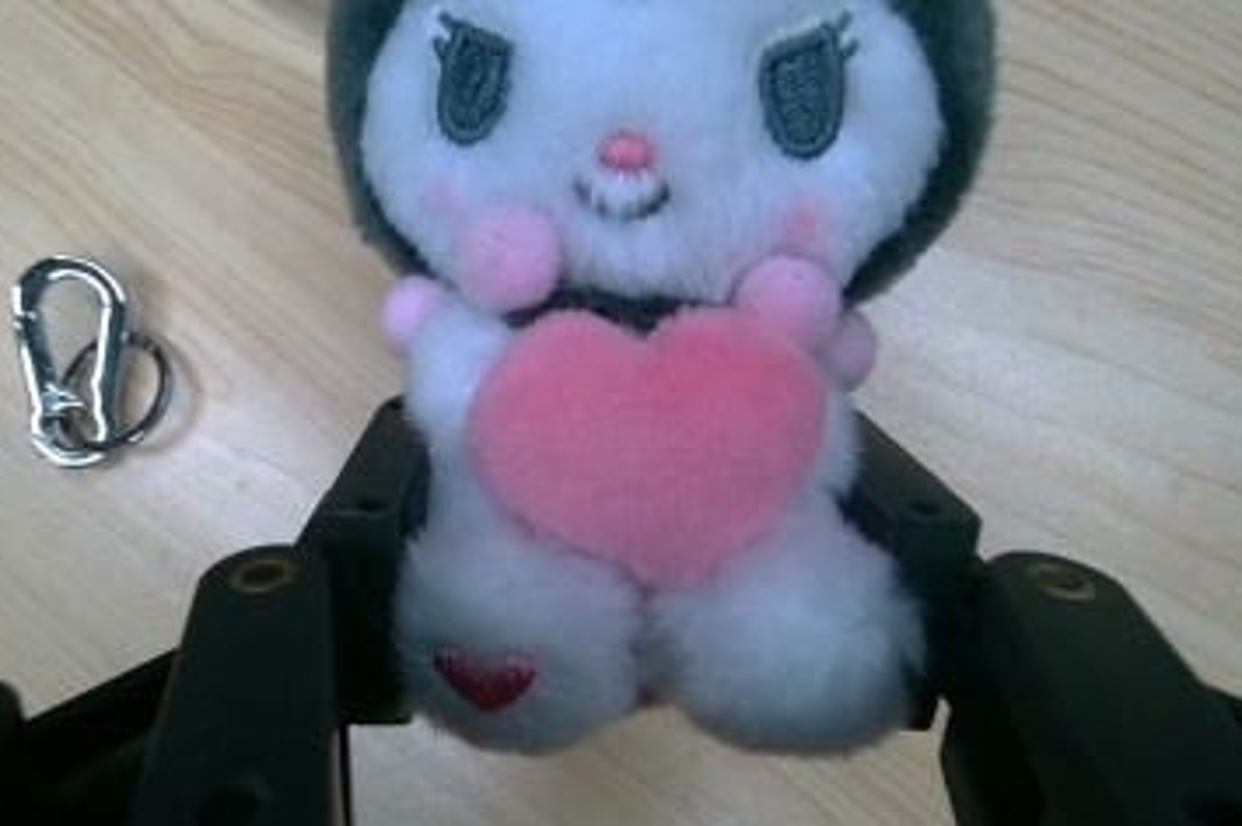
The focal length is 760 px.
[request] How long is the silver carabiner seen at (x=68, y=446) in reality?
[reply] 4.4 centimetres
[request] Camera-to-silver carabiner seen at (x=68, y=446) range?
[reply] 17.4 centimetres
[request] i need the depth for the pink heart seen at (x=645, y=439)
[reply] 6.5 centimetres
